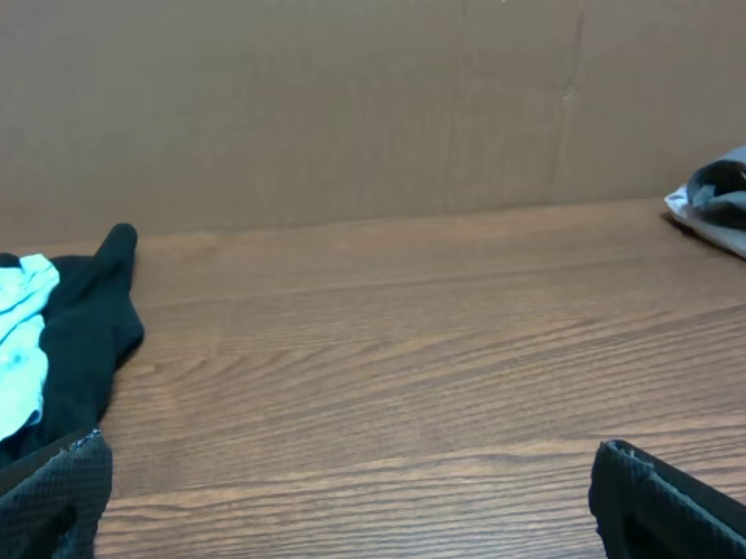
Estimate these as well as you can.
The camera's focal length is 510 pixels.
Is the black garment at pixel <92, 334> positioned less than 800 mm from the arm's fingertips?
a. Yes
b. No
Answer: a
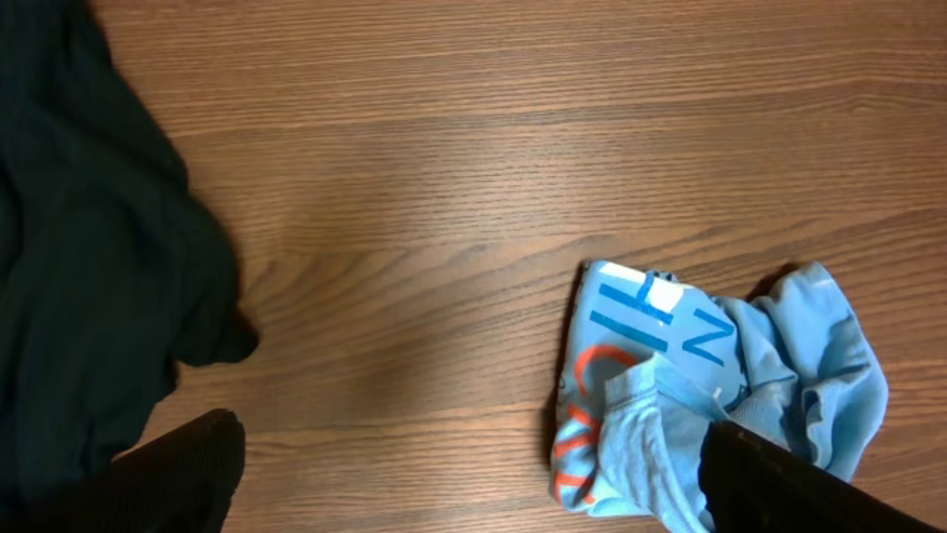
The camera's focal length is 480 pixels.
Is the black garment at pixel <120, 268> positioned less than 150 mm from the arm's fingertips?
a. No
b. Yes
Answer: a
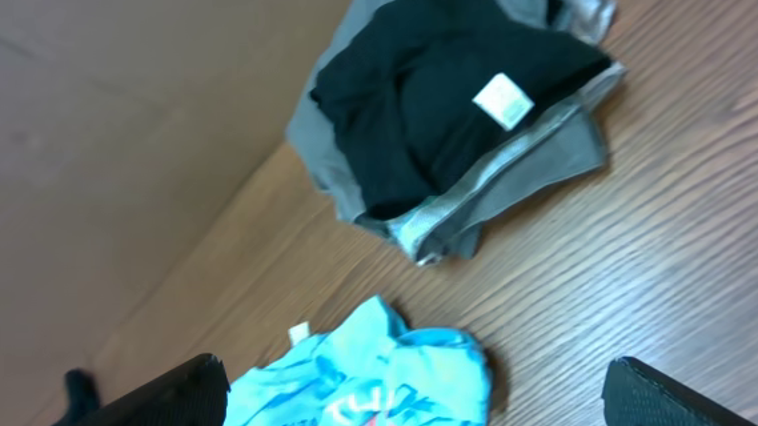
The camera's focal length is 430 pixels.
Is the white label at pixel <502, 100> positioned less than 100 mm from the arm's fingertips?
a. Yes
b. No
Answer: b
